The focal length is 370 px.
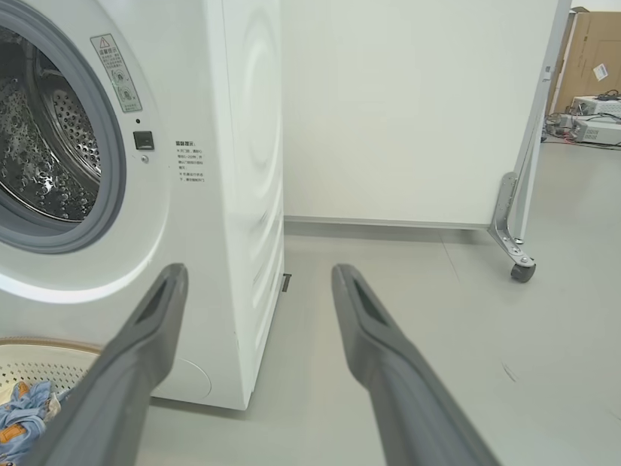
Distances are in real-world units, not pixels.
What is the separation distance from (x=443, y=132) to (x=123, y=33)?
82.8 cm

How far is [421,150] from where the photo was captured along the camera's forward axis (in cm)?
101.1

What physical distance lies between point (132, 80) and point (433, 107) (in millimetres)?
775

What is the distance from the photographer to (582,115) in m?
2.553

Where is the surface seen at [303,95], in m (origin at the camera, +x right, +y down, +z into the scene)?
(-0.020, -0.344, 0.951)

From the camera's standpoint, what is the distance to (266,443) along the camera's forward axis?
564 millimetres

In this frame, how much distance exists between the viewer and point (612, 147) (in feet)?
6.871

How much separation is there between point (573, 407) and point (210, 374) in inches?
23.38

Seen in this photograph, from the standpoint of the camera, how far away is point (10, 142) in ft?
1.764

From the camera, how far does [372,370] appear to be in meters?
0.084

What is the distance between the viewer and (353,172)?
3.433 ft

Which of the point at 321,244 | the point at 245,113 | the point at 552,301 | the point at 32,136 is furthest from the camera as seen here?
the point at 321,244

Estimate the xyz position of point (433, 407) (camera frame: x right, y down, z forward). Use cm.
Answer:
(2.2, 3.1, 7.1)

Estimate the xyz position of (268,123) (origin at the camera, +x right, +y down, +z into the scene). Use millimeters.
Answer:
(-70, -180, 614)

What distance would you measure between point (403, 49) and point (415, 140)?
0.712 feet

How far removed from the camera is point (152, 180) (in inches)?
16.05

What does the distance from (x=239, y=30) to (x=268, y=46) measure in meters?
0.177

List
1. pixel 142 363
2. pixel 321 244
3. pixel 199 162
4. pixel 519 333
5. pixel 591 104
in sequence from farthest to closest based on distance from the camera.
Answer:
pixel 591 104, pixel 321 244, pixel 519 333, pixel 199 162, pixel 142 363

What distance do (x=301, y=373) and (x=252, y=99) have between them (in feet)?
1.583

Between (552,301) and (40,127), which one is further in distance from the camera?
(552,301)

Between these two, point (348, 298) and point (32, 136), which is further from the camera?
point (32, 136)

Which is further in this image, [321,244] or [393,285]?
[321,244]

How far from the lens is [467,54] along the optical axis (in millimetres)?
897
